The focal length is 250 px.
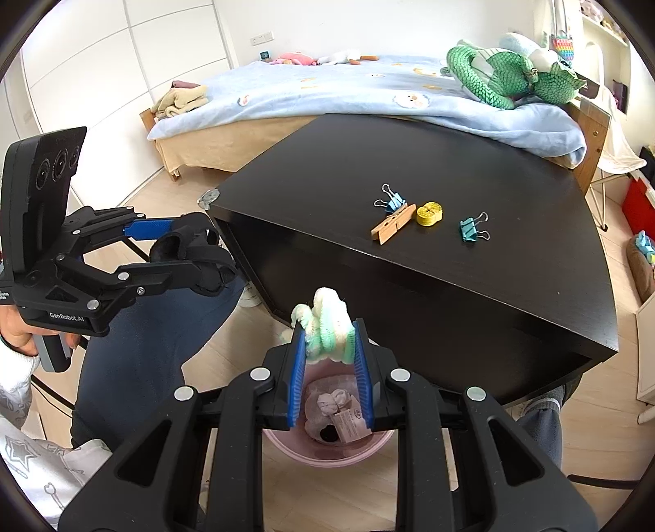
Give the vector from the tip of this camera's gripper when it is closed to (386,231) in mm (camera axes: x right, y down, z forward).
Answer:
(56, -69, 107)

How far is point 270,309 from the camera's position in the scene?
60.7cm

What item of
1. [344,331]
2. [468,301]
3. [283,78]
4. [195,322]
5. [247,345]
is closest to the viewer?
[344,331]

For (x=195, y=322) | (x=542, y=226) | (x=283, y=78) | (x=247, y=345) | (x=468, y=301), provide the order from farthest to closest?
1. (x=283, y=78)
2. (x=247, y=345)
3. (x=195, y=322)
4. (x=542, y=226)
5. (x=468, y=301)

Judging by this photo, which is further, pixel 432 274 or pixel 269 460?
pixel 269 460

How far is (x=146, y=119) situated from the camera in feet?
3.392

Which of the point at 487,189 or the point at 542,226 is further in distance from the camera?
the point at 487,189

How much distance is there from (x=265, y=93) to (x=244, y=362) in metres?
0.782

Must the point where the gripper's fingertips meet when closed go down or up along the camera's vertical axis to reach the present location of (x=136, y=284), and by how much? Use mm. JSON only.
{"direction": "up", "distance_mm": 26}

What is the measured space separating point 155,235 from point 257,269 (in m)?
0.315

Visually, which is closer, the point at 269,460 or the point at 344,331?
the point at 344,331

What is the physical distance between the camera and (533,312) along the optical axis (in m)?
0.163

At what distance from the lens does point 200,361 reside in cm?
59.6

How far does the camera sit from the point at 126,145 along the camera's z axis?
1.258m

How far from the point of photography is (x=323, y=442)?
407 millimetres

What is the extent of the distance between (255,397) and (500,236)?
0.883 ft

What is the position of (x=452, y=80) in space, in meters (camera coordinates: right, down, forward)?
(0.511, -0.748, 0.722)

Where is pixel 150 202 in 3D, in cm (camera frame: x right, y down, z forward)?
(-112.5, -40.2, 128.8)

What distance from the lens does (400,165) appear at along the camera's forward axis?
333 mm

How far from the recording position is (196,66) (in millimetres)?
1408

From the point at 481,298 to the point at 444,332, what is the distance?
11.3cm

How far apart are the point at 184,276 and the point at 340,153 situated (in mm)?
329

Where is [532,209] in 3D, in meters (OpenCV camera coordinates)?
(0.268, -0.073, 0.242)

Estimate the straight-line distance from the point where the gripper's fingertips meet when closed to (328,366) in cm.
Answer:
37.9

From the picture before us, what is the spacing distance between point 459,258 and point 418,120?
39.7cm

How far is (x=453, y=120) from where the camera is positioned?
1.339 feet

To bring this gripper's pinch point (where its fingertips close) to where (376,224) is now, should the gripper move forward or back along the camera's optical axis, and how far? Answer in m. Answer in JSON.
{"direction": "forward", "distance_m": 0.129}
